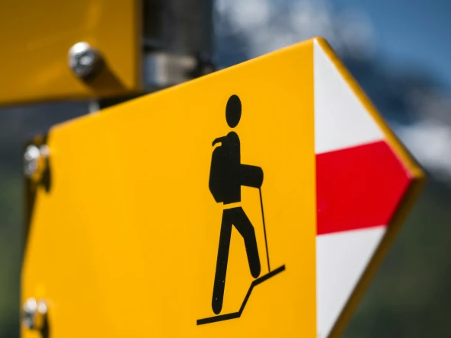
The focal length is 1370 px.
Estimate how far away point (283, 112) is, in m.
0.591
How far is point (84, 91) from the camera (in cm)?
71.7
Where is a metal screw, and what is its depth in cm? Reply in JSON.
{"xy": [84, 60], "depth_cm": 69.9}
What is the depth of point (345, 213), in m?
0.557
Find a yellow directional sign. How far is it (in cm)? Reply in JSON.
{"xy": [216, 212], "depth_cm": 62.4}
